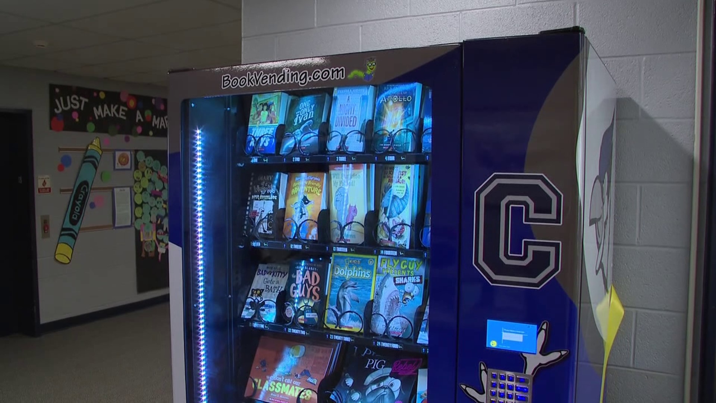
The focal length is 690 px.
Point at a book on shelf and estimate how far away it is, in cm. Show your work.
Location: (398, 295)
Edges: (391, 336), (404, 257)
Apparent size = sqrt((404 - 391)**2 + (336 - 257)**2) = 80 px
True size ~ 20.6 cm
Depth = focal length * true size / apparent size = 690 * 20.6 / 80 = 177.7 cm
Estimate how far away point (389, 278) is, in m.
1.825
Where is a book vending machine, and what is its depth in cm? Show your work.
Location: (393, 226)
Edges: (172, 258), (612, 193)
Apparent size = sqrt((612 - 172)**2 + (258 - 193)**2) = 445 px
True size ~ 113.1 cm
Depth = focal length * true size / apparent size = 690 * 113.1 / 445 = 175.4 cm
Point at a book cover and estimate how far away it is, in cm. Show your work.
Location: (396, 205)
Edges: (393, 247), (399, 164)
Apparent size = sqrt((399 - 393)**2 + (247 - 164)**2) = 83 px
True size ~ 21.4 cm
Depth = focal length * true size / apparent size = 690 * 21.4 / 83 = 177.9 cm
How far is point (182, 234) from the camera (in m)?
1.801
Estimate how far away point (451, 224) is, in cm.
149.6
